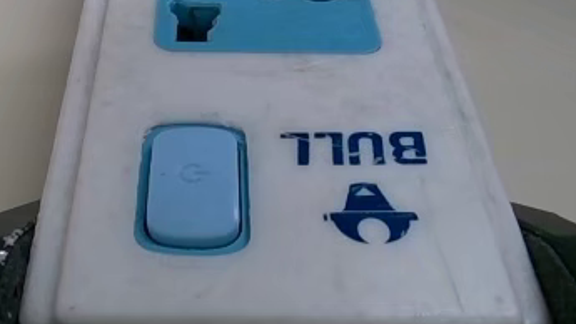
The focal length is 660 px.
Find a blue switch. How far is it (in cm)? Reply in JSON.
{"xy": [194, 191], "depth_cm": 7.5}
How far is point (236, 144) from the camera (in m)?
0.080
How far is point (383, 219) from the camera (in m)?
0.074
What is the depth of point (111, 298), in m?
0.068
